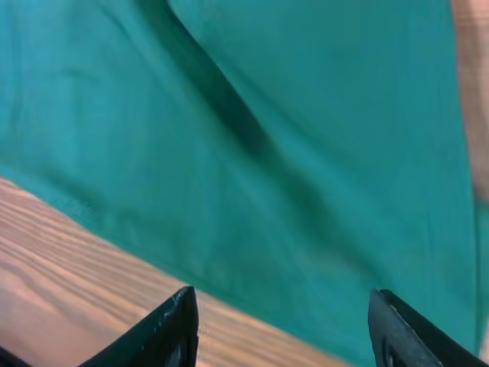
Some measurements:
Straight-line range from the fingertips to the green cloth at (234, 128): fifteen centimetres.
